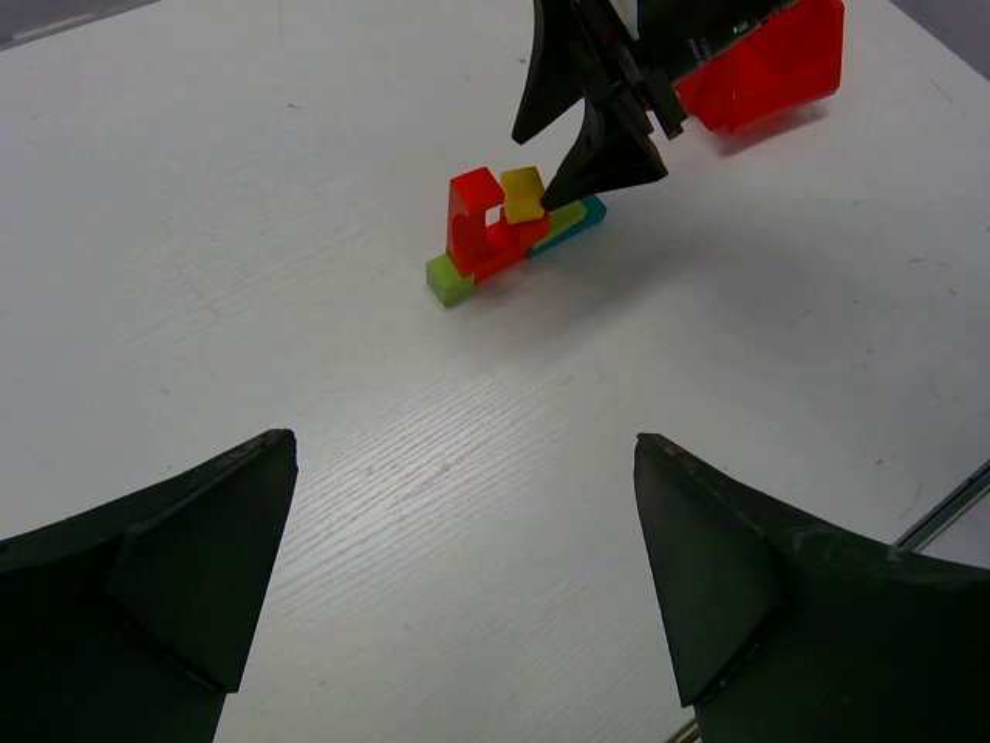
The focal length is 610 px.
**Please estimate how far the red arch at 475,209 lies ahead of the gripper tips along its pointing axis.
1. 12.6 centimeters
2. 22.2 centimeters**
2

